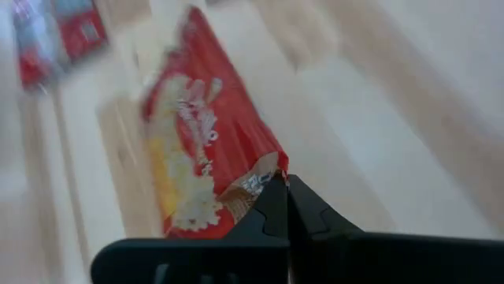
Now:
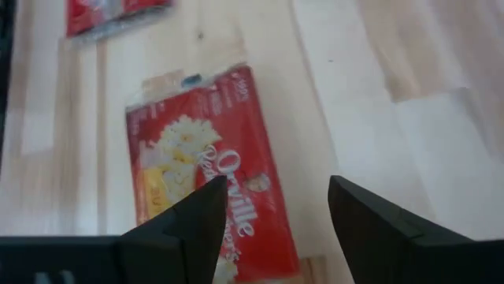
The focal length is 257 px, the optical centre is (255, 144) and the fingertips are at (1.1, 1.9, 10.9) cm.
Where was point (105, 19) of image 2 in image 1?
[54, 68]
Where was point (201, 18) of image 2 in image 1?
[134, 46]
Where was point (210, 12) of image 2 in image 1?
[141, 39]
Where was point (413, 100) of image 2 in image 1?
[309, 65]
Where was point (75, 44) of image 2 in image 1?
[34, 99]
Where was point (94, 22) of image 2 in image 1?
[45, 73]
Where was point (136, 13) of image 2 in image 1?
[81, 58]
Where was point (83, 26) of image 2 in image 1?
[36, 78]
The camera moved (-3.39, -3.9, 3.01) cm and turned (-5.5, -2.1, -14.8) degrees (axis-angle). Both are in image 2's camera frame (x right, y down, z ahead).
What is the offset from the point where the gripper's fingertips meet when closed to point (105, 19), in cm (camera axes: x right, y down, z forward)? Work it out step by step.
In image 1: (54, 68)
Lens distortion: small
Corrected for the turn = (54, 68) rotated by (5.5, 2.1, 14.8) degrees = (90, -6)
Shift in y = -6 − 19 = -25 px
Pixels from centre = -6 − 144 = -150 px
Depth = (focal length × move down − pixels from centre × move ahead) / shift = (257 × (-3.9) − (-150) × 3.01) / (-25) = (-1002.3 − (-451.5)) / (-25) = -550.8 / (-25) = 22.0 cm
Right of the camera ≈ -13.0 cm
Down from the camera ≈ -10.8 cm
Offset = (right, down, depth) − fingertips = (-13.0, -10.8, 22.0) − (1.1, 1.9, 10.9) = (-14.1, -12.7, 11.1) cm
Is that point where the fingertips would close? no
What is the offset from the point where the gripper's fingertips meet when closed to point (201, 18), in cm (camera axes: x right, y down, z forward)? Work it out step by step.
In image 1: (134, 46)
Lens distortion: small
Corrected for the turn = (134, 46) rotated by (5.5, 2.1, 14.8) degrees = (173, -9)
Shift in x = 173 − 201 = -28 px
Pixels from centre = 173 − 255 = -82 px
Depth = (focal length × move right − pixels from centre × move ahead) / shift = (257 × (-3.39) − (-82) × 3.01) / (-28) = (-871.23 − (-246.82)) / (-28) = -624.41 / (-28) = 22.3 cm
Right of the camera = (x − centre x) × depth / focal length = (201 − 255) × 22.3 / 257 = -4.7 cm
Down from the camera = (y − centre y) × depth / focal length = (18 − 144) × 22.3 / 257 = -10.9 cm
Offset = (right, down, depth) − fingertips = (-4.7, -10.9, 22.3) − (1.1, 1.9, 10.9) = (-5.8, -12.8, 11.4) cm
Is that point where the fingertips would close? no
